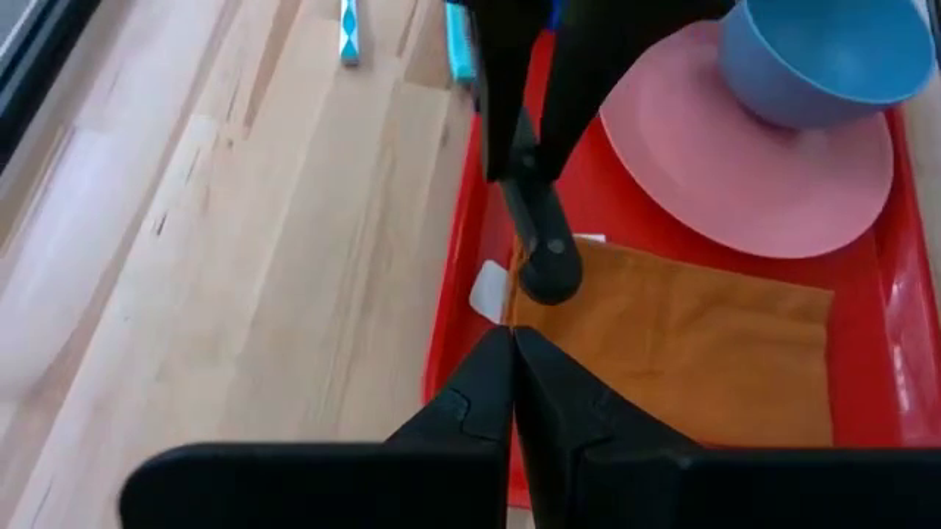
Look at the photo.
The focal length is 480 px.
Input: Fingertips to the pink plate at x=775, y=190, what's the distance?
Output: 36.2 cm.
